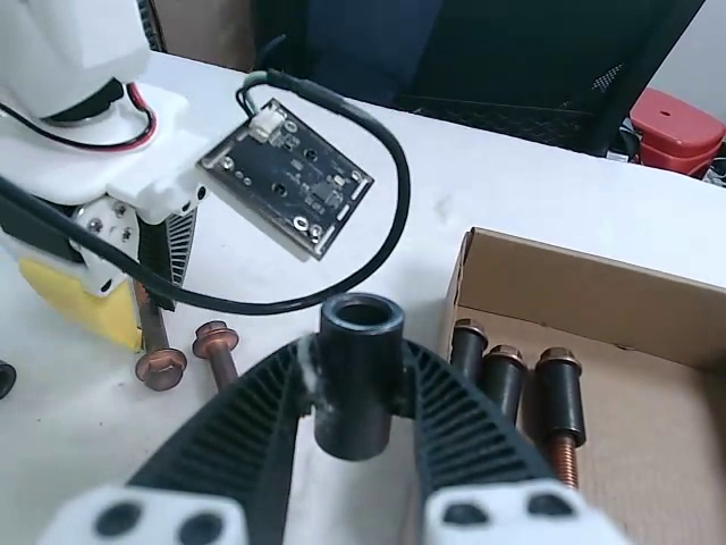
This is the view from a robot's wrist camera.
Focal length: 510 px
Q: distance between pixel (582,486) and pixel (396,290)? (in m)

0.123

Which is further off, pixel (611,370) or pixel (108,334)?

pixel (611,370)

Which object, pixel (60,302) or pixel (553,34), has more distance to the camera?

pixel (553,34)

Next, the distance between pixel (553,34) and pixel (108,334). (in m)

0.473

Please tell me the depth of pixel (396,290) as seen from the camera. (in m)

0.270

